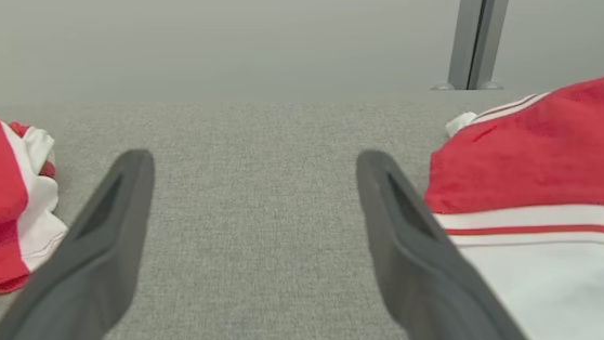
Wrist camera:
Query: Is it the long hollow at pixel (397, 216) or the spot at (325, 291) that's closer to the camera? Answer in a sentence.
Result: Comparing how far the long hollow at pixel (397, 216) and the spot at (325, 291) are from the camera, the nearer is the long hollow at pixel (397, 216).
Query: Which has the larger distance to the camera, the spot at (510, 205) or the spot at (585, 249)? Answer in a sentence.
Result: Between the spot at (510, 205) and the spot at (585, 249), the more distant from the lens is the spot at (510, 205).
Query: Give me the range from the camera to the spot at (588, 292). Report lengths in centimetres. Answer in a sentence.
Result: The spot at (588, 292) is at a depth of 21.2cm.
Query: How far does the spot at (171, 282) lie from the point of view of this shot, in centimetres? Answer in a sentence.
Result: The spot at (171, 282) is at a depth of 25.8cm.
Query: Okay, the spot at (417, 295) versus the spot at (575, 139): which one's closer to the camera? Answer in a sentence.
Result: Depth-wise, of the spot at (417, 295) and the spot at (575, 139), the nearer is the spot at (417, 295).
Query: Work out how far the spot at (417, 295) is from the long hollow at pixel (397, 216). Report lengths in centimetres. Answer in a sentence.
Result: The spot at (417, 295) and the long hollow at pixel (397, 216) are 1.4cm apart.
